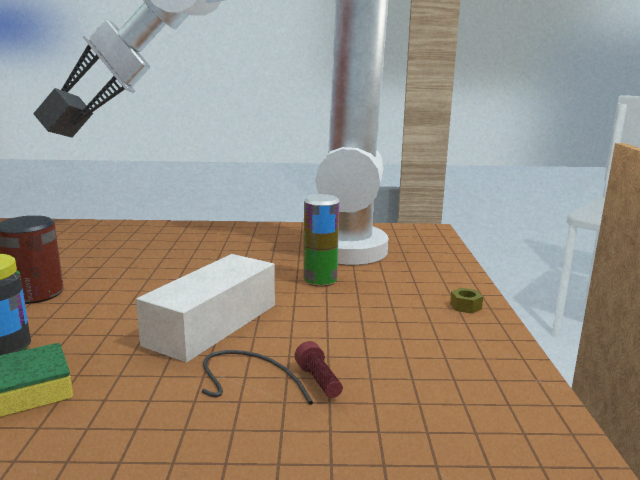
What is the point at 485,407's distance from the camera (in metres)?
0.587

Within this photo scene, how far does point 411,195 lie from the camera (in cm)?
257.9

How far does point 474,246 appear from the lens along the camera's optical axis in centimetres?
308.8

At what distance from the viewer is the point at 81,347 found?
0.691m

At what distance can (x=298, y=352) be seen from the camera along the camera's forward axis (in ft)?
2.101

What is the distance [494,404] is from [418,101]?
2020 millimetres

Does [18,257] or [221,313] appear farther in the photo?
[18,257]

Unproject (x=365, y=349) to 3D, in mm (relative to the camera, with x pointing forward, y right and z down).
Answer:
(696, 55, 133)

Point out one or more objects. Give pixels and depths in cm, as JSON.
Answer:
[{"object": "nut", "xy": [466, 300], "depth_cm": 79.1}, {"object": "box", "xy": [205, 306], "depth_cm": 67.3}]

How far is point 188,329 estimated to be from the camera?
653 millimetres

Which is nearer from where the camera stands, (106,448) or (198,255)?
(106,448)

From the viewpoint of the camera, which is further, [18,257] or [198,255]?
[198,255]

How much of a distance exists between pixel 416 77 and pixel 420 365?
196.1cm

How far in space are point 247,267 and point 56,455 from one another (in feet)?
1.098

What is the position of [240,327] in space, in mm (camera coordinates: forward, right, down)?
(744, -103, 113)

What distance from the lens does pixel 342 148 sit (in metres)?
0.915

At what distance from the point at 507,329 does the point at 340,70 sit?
461 millimetres

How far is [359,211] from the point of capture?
961 millimetres
